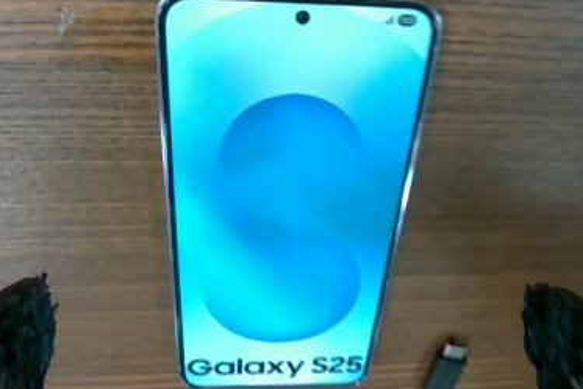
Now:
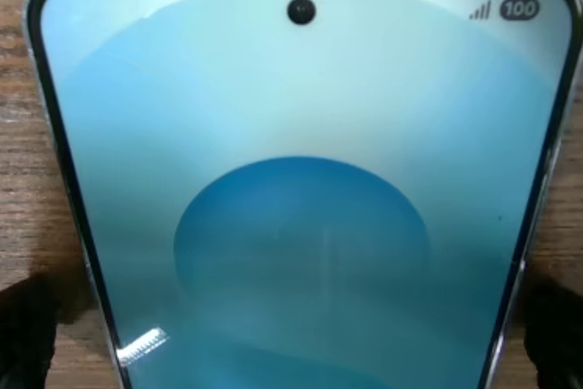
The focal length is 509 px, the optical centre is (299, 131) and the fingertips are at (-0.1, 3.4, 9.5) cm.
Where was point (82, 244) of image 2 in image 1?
[162, 146]
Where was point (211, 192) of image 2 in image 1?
[247, 113]
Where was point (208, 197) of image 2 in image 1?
[245, 115]
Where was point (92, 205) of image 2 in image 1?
[175, 122]
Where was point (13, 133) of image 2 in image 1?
[124, 82]
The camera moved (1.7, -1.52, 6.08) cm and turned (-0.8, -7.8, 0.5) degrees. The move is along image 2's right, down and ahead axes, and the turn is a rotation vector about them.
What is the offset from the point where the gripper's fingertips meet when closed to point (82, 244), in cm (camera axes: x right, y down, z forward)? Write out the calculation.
In image 1: (162, 146)
Lens distortion: small
Corrected for the turn = (162, 146) rotated by (0.8, 7.8, -0.5) degrees = (234, 139)
Parallax in x = 234 - 82 = 152 px
Pixels from centre = 234 - 299 = -65 px
Depth = (focal length · move right - pixels from centre · move ahead) / parallax = (509 · 1.7 - (-65) · 6.08) / 152 = (865.3 - (-395.2)) / 152 = 1260.5 / 152 = 8.3 cm
Right of the camera = (x - centre x) · depth / focal length = (82 - 299) · 8.3 / 509 = -3.5 cm
Down from the camera = (y - centre y) · depth / focal length = (244 - 131) · 8.3 / 509 = 1.8 cm
From the fingertips = (right, down, depth) - fingertips = (-3.5, 1.8, 8.3) - (-0.1, 3.4, 9.5) = (-3.4, -1.6, -1.2) cm
If I closed now, would that point be between the fingertips? no
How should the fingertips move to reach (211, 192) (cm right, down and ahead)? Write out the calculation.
In image 1: (247, 113)
Lens distortion: small
Corrected for the turn = (247, 113) rotated by (0.8, 7.8, -0.5) degrees = (316, 106)
Parallax in x = 316 - 211 = 105 px
Pixels from centre = 316 - 299 = 17 px
Depth = (focal length · move right - pixels from centre · move ahead) / parallax = (509 · 1.7 - 17 · 6.08) / 105 = (865.3 - 103.36) / 105 = 761.94 / 105 = 7.3 cm
Right of the camera = (x - centre x) · depth / focal length = (211 - 299) · 7.3 / 509 = -1.3 cm
Down from the camera = (y - centre y) · depth / focal length = (192 - 131) · 7.3 / 509 = 0.9 cm
From the fingertips = (right, down, depth) - fingertips = (-1.3, 0.9, 7.3) - (-0.1, 3.4, 9.5) = (-1.2, -2.5, -2.2) cm
If I closed now, would that point be between the fingertips? no
